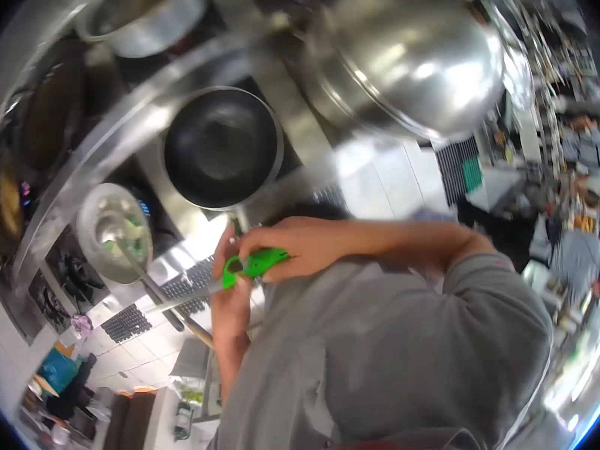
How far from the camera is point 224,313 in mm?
301

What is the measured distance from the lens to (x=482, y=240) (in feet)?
0.96

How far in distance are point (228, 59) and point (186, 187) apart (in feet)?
1.47

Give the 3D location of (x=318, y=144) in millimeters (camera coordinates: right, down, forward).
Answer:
(50, -217, 597)

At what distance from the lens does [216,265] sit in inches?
12.92

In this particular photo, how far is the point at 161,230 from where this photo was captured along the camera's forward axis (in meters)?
0.61

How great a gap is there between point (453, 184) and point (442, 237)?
6.140 feet

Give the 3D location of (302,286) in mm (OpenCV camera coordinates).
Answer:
(4, 96, 355)

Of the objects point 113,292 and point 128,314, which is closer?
point 113,292

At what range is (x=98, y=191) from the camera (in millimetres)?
479

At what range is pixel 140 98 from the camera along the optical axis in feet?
1.33

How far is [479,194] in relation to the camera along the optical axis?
174.9 centimetres

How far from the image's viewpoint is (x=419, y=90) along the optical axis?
0.32m

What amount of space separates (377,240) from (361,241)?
25mm

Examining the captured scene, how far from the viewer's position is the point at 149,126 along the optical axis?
50.9 centimetres

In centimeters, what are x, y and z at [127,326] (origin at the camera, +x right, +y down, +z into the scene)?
(-153.4, 91.5, 147.8)

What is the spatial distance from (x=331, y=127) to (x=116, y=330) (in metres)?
2.36

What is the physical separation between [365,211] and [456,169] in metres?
0.98

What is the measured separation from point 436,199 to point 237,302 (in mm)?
1890
